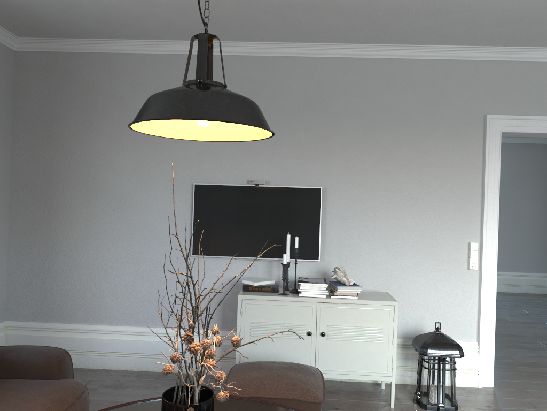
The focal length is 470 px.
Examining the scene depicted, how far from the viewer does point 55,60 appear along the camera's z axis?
158 inches

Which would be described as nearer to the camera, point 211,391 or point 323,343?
point 211,391

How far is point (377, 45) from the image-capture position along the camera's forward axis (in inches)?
151

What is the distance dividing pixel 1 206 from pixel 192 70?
194 centimetres

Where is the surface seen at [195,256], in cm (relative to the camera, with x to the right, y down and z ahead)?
(-65, 44, 392)

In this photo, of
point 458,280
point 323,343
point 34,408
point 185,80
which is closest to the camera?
point 185,80

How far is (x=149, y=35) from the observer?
381 centimetres

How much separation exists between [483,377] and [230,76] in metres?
3.21

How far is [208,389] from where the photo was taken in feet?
5.55

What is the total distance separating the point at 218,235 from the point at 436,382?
1.98 m

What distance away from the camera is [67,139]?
402 cm

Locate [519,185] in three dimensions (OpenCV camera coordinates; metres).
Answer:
(4.37, -0.29, 8.42)

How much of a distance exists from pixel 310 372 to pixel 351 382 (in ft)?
3.87

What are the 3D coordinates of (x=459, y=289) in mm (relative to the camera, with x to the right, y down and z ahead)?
(1516, 708, 3869)

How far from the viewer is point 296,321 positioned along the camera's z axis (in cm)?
341

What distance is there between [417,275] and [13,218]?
3436 mm

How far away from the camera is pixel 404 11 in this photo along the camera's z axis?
317 cm

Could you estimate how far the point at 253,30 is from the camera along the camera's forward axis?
3.62 metres

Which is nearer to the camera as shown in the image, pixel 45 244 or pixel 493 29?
pixel 493 29

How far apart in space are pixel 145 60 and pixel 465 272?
3.18 meters

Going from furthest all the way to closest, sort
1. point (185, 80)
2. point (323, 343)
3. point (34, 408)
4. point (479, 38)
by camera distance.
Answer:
point (479, 38), point (323, 343), point (34, 408), point (185, 80)

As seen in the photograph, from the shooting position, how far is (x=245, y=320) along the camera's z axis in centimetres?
342

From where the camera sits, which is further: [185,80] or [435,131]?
[435,131]
